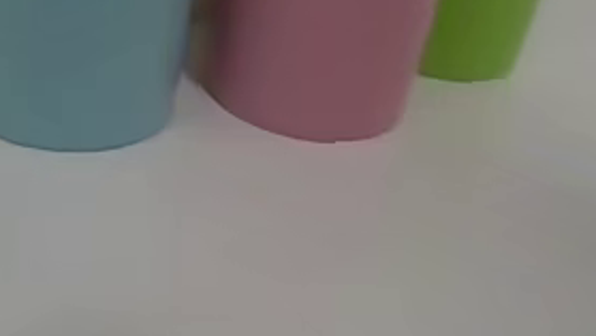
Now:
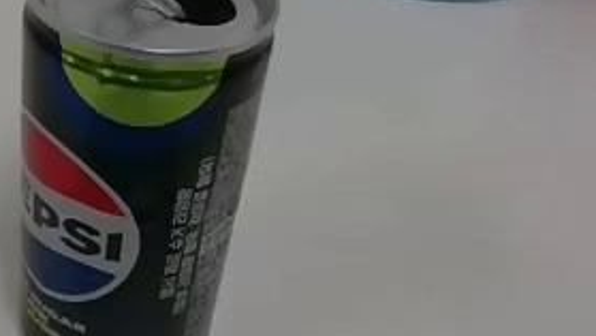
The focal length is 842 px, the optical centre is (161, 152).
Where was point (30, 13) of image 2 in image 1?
out of view
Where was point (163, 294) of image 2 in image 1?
out of view
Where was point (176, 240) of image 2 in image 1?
out of view
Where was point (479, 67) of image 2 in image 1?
[129, 206]
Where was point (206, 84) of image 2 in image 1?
out of view
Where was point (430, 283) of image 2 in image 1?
out of view
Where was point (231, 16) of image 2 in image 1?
out of view
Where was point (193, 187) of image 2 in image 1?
out of view
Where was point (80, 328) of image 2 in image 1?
out of view
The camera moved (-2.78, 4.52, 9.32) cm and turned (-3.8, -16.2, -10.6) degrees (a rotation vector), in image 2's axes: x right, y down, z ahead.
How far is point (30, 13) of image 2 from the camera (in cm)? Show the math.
Match in image 1: out of view, so can't triangulate
Depth by eye ≈ 16.3 cm
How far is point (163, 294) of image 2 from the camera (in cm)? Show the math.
Match in image 1: out of view, so can't triangulate
Depth by eye ≈ 19.4 cm
